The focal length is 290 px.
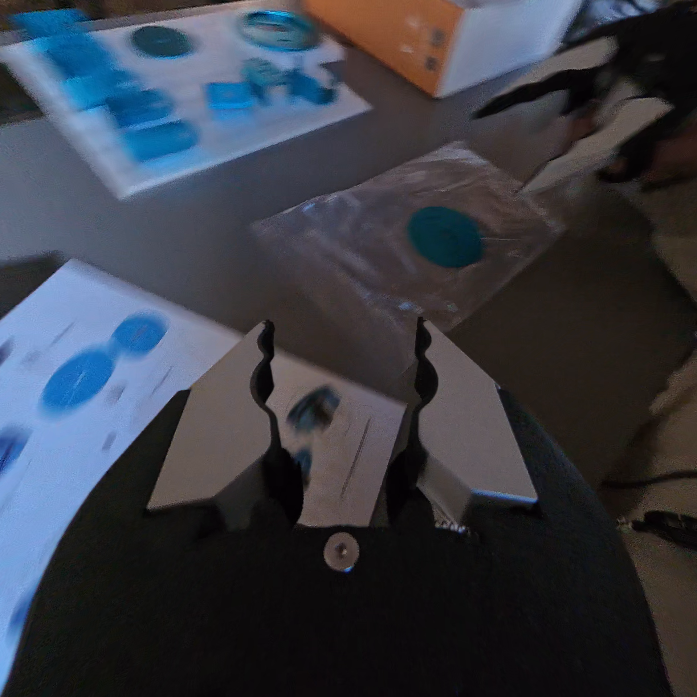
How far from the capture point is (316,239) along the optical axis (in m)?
0.273

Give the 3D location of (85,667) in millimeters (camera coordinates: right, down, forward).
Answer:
(-35, 42, 38)

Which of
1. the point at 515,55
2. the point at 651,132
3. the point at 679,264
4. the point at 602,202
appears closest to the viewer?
the point at 651,132

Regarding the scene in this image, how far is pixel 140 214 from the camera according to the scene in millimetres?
258

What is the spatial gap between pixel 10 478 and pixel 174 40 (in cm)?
50.5

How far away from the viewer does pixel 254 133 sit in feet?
1.048

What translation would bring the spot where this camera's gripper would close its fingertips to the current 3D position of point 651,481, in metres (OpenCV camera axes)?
(0.214, 0.109, 0.054)

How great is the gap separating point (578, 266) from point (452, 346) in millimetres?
289

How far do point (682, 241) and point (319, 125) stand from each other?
408 millimetres

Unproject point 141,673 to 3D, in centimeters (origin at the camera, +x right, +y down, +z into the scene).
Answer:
(-2.7, 4.2, 3.8)

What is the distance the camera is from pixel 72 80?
0.918 feet

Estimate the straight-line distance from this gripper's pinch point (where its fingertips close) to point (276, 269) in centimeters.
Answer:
13.0

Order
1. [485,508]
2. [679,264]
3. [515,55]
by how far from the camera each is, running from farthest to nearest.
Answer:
[515,55], [679,264], [485,508]

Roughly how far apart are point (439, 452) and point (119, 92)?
459 millimetres

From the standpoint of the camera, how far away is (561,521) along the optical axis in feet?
0.190

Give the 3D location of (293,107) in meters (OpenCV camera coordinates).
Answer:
(-0.065, -0.286, 0.347)

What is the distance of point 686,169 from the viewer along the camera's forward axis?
258 mm

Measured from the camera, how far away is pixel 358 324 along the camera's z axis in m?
0.242

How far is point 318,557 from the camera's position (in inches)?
1.93

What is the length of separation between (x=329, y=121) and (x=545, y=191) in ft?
0.884

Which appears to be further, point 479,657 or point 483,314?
point 483,314

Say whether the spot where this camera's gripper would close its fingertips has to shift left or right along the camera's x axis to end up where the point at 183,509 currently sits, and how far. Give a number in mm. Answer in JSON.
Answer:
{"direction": "left", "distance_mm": 34}

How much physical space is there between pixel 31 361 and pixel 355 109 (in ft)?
1.360

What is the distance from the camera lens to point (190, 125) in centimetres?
28.4

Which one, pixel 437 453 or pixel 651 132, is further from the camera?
pixel 651 132

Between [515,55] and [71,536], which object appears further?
[515,55]

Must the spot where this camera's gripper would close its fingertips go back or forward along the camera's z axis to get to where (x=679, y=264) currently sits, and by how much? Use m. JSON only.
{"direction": "forward", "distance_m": 0.152}
